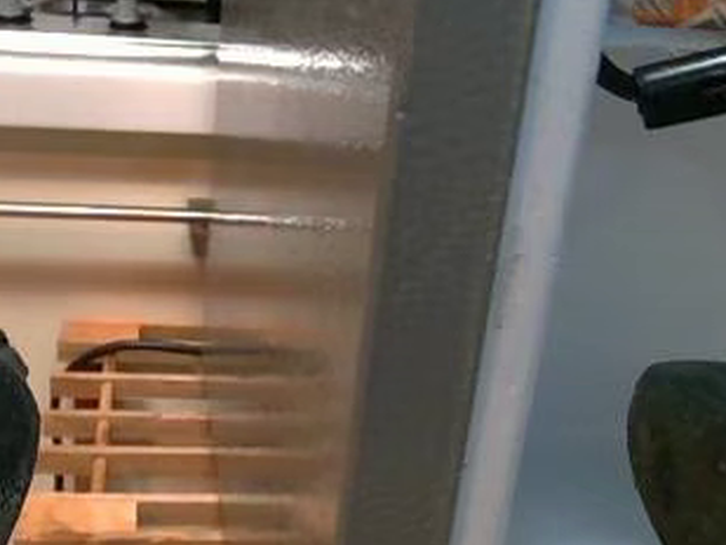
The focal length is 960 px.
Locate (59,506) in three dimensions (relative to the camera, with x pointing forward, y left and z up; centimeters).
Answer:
(40.8, 13.4, -10.4)

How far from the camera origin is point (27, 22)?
625 mm

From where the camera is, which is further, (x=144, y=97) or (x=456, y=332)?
(x=144, y=97)

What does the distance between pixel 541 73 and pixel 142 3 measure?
2.146 ft

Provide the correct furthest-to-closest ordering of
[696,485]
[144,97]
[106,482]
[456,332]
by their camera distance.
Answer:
[144,97]
[106,482]
[456,332]
[696,485]

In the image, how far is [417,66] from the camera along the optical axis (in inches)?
6.30

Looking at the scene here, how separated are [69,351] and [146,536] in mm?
225

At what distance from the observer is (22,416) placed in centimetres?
9.3

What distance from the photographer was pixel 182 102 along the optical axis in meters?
0.577

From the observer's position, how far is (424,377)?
181mm

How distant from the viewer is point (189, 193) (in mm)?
607

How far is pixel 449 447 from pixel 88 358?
43.3cm

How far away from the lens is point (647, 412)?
101 millimetres

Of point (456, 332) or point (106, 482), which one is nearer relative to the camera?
point (456, 332)

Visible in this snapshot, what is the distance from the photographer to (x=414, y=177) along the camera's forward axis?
0.546ft

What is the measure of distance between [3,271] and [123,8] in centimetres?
19.4

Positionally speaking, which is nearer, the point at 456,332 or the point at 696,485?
the point at 696,485

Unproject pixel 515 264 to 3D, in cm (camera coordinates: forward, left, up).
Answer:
(17.6, -2.7, 0.1)

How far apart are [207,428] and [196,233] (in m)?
0.158

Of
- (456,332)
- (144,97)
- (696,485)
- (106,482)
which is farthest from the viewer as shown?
(144,97)

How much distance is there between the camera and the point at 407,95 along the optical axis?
0.161m

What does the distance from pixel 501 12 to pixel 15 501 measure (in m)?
0.111

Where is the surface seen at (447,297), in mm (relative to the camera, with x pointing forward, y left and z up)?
(176, -15, -5)
